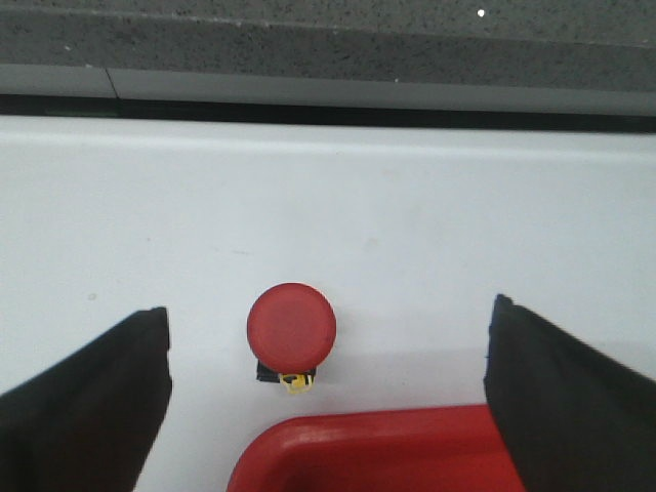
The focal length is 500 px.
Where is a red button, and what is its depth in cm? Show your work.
Position in the image: (292, 325)
Endpoints: (259, 360), (323, 296)
Span in the image = √((323 − 259)² + (360 − 296)²) = 91 px
Real span ≈ 3.8 cm
Depth = focal length × real span / span in the image = 500 × 3.8 / 91 = 20.9 cm
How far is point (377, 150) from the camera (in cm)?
34.2
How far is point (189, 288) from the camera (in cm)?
29.0
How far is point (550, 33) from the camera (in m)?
0.27
